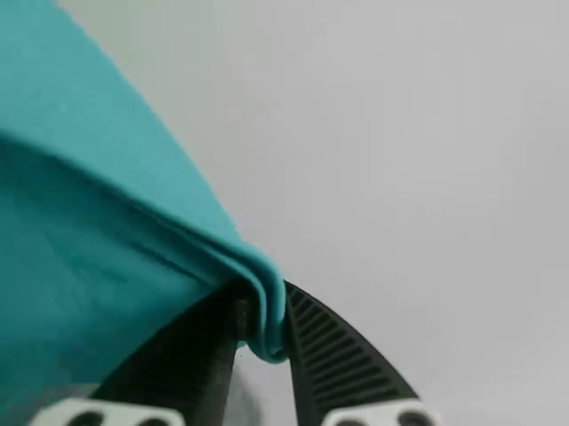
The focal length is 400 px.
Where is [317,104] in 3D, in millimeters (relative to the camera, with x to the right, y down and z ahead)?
(20, -89, 325)

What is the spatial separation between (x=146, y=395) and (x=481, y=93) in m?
0.328

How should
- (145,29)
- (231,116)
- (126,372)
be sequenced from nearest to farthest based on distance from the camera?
(126,372) < (145,29) < (231,116)

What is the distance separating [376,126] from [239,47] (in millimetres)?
125

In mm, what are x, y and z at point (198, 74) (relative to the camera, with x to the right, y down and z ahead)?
(-73, -108, 310)

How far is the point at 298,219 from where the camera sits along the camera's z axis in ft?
1.200

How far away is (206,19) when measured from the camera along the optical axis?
289 millimetres

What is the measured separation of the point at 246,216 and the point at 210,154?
6.4 centimetres

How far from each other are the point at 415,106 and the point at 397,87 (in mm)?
22

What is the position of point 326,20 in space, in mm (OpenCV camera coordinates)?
(24, -141, 293)

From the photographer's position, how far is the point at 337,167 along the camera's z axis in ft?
1.142

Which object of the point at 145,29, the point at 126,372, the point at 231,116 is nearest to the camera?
the point at 126,372

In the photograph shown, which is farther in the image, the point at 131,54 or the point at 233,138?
the point at 233,138

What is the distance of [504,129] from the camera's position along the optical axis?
0.329 m

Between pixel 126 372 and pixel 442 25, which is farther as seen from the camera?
pixel 442 25

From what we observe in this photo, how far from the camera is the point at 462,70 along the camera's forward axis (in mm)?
315

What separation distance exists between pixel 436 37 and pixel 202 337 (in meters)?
0.293

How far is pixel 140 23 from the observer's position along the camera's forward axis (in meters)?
0.288

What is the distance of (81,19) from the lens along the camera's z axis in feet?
0.924

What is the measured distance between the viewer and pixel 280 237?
0.370 m

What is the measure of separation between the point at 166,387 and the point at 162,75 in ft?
0.911

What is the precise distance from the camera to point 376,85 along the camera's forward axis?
1.043ft

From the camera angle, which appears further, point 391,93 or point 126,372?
point 391,93
